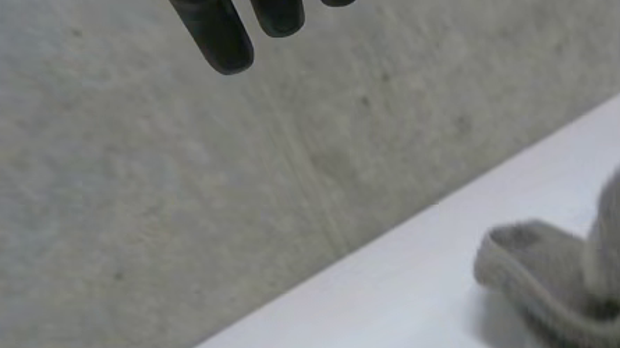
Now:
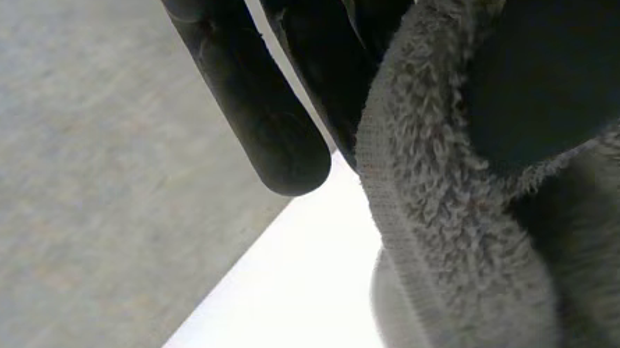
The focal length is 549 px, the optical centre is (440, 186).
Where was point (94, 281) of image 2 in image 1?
[9, 309]
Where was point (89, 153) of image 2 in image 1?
[81, 143]
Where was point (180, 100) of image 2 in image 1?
[218, 119]
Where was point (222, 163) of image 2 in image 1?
[237, 209]
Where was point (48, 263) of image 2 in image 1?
out of view
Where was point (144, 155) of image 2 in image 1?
[147, 168]
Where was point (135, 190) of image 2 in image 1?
[118, 207]
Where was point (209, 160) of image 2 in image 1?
[224, 201]
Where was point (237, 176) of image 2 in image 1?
[249, 230]
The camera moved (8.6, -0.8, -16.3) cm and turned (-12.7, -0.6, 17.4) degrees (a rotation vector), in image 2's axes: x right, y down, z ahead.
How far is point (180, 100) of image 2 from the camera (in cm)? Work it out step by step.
In image 1: (218, 119)
Lens distortion: small
Without the rotation = (218, 119) rotated by (12.7, 0.6, -17.4) degrees = (187, 66)
Parallax in y = 66 − 100 = -34 px
Pixels from centre = 66 − 186 = -120 px
Depth = (focal length × move down − pixels from centre × move ahead) ÷ parallax = (549 × (-0.8) − (-120) × (-16.3)) ÷ (-34) = (-439.2 − 1956) ÷ (-34) = -2395.2 ÷ (-34) = 70.4 cm
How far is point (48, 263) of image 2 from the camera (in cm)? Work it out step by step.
In image 1: out of view, so can't triangulate
Depth ≈ 64.6 cm
